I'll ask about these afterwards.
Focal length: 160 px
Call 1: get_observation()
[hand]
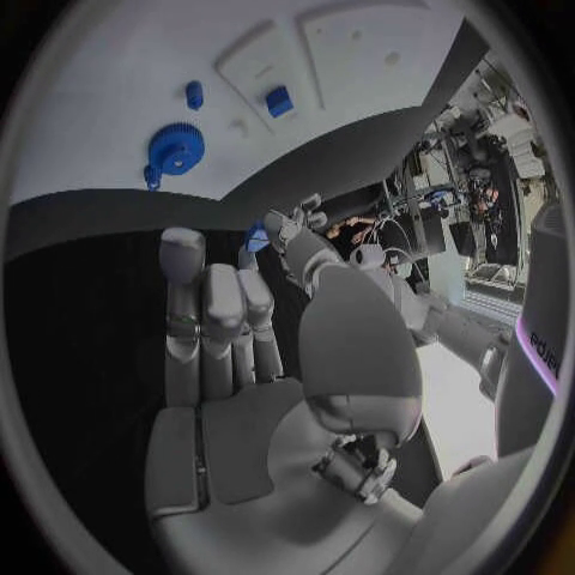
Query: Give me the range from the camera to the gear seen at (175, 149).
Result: 4.6 inches
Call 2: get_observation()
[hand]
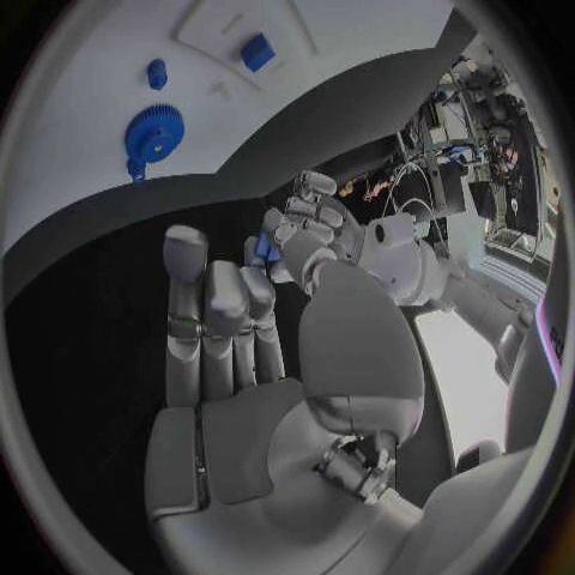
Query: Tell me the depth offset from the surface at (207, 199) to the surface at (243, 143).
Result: -6.9 inches
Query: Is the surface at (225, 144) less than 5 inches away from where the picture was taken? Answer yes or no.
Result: no
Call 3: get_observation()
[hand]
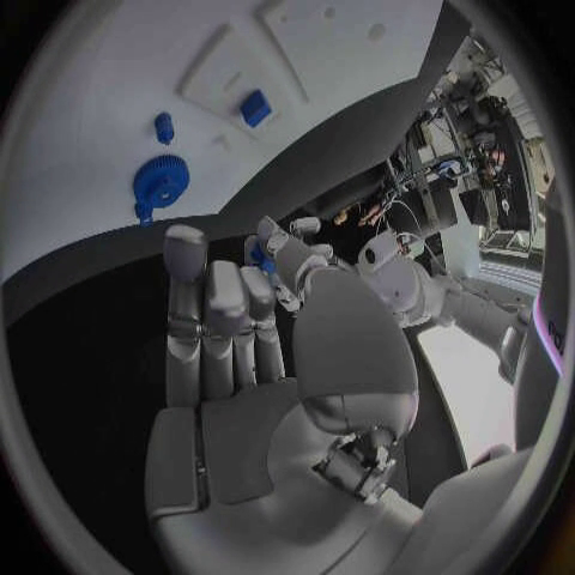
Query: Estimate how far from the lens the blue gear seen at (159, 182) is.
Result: 4.6 inches
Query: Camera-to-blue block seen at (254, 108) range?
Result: 3.9 inches
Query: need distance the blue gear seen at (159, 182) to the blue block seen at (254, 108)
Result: 4.1 inches
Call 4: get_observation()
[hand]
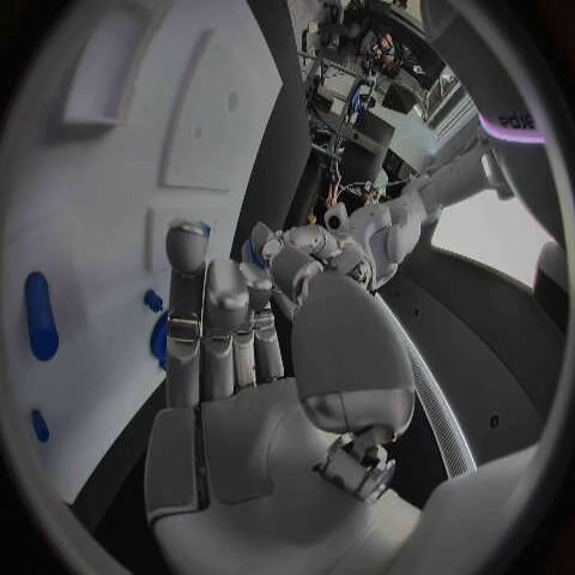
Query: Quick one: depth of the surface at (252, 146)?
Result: 7.7 inches
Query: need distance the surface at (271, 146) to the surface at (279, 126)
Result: 1.4 inches
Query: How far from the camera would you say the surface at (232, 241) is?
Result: 11.1 inches
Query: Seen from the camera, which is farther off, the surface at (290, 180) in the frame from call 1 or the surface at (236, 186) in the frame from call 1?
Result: the surface at (290, 180) in the frame from call 1
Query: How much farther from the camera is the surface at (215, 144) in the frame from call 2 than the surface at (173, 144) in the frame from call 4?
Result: 4.0 inches
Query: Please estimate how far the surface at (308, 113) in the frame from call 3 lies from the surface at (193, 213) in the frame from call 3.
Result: 8.9 inches
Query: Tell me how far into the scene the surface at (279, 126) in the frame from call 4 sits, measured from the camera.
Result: 9.5 inches
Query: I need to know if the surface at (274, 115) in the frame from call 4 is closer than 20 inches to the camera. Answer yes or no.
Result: yes
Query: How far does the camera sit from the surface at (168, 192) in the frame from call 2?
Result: 9.3 inches
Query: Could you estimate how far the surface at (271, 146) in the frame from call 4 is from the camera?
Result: 10.0 inches
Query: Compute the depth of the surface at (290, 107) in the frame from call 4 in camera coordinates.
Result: 9.4 inches
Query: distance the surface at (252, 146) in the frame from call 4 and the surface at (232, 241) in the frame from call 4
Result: 5.4 inches
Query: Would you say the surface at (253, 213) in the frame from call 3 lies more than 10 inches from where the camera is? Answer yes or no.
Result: yes
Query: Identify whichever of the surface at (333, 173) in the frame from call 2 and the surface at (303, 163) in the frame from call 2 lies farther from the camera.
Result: the surface at (333, 173) in the frame from call 2
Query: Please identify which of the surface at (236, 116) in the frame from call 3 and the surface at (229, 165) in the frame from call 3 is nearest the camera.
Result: the surface at (236, 116) in the frame from call 3
